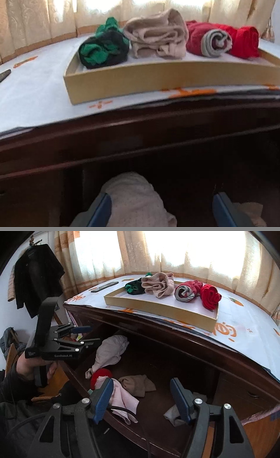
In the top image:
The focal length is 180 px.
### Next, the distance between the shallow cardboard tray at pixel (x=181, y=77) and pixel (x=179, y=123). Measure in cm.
Looks like 4 cm.

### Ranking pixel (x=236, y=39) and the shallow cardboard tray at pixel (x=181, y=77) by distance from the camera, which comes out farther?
The farther one is pixel (x=236, y=39).

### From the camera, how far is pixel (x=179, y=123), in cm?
That's 16 cm.

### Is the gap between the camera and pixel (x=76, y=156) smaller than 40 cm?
yes

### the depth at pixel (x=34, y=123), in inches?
6 in.

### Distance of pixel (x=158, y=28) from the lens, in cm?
I'd say 23 cm.

